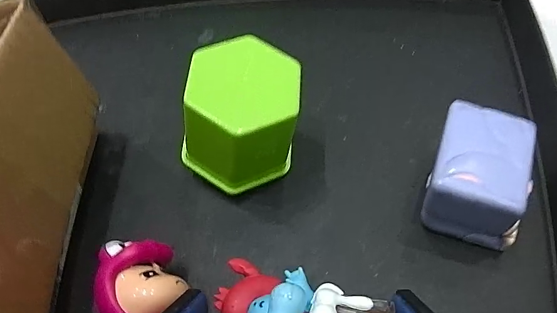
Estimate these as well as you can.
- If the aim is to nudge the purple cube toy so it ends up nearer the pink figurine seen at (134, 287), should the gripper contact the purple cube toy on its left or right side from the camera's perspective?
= right
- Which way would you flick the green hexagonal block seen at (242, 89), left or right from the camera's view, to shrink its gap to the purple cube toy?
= right
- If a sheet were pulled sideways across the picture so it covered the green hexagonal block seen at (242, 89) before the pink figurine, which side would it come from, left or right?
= right
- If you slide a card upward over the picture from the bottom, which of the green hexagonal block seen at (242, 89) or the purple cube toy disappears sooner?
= the purple cube toy
